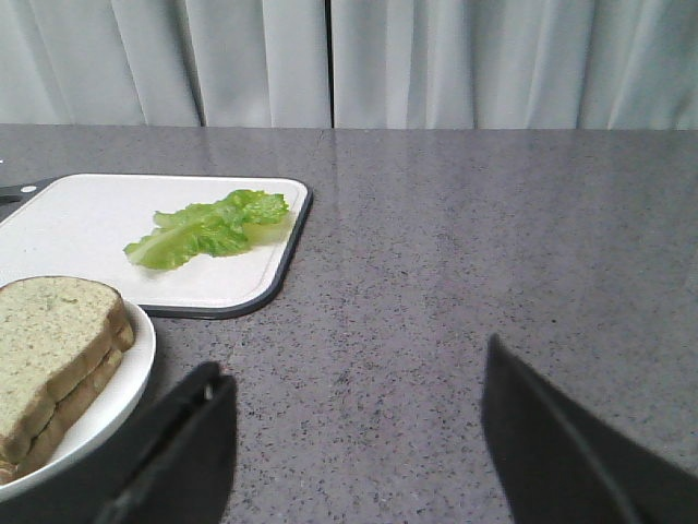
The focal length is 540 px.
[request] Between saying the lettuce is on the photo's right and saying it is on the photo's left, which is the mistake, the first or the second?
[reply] The first.
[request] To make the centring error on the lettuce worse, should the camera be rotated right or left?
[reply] Right.
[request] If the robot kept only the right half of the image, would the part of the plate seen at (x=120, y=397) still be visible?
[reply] No.
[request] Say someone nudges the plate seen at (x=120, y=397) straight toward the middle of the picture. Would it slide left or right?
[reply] Right.
